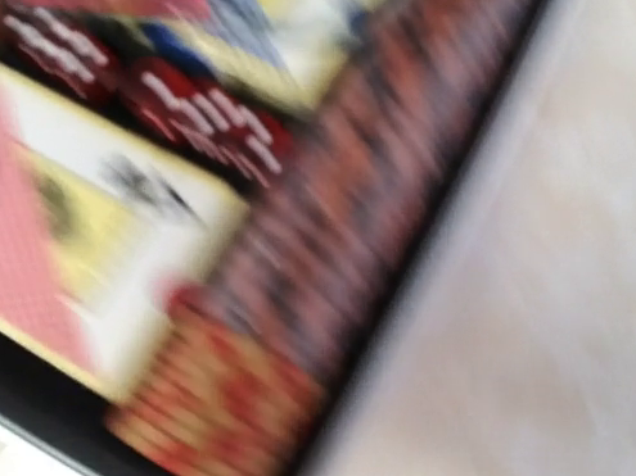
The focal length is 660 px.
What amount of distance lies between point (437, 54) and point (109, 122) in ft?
0.306

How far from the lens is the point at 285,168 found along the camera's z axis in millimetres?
168

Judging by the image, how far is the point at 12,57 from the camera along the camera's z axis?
0.607 feet

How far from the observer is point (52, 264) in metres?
0.166

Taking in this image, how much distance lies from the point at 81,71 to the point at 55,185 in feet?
0.128

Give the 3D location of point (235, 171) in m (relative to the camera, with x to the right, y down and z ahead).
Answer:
(-0.023, -0.019, 0.180)

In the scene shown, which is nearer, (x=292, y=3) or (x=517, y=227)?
(x=292, y=3)

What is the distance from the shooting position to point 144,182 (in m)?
0.173

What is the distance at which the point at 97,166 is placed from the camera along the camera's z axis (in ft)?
0.569

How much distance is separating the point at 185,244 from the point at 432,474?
0.320 feet

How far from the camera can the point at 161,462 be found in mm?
141

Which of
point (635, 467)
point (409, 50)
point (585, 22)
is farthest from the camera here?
point (585, 22)

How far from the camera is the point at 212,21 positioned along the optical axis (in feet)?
0.604

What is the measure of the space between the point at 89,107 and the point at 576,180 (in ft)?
0.518

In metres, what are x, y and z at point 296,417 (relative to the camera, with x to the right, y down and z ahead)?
(-0.005, 0.042, 0.151)

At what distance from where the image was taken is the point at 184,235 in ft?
0.560

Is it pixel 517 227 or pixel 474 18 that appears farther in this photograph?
pixel 517 227

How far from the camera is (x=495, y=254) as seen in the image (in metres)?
0.203

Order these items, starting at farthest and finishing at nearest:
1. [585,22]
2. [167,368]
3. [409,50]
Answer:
[585,22], [409,50], [167,368]

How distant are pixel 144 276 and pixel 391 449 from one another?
87mm

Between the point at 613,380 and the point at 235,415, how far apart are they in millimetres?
124

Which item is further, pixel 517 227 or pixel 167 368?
pixel 517 227

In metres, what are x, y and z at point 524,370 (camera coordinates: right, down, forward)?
(0.063, 0.041, 0.195)
